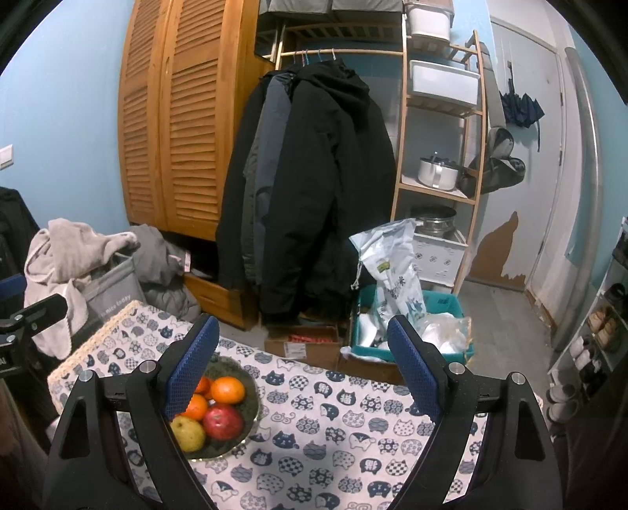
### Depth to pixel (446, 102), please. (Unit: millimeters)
Around 579mm.

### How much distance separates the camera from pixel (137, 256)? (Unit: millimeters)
Around 771mm.

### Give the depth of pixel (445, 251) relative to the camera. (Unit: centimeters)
Around 70.7cm.

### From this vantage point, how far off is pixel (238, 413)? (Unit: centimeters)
Around 34.6cm.

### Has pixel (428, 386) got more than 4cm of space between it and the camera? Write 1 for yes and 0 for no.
1

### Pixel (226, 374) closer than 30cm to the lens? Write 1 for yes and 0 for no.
0

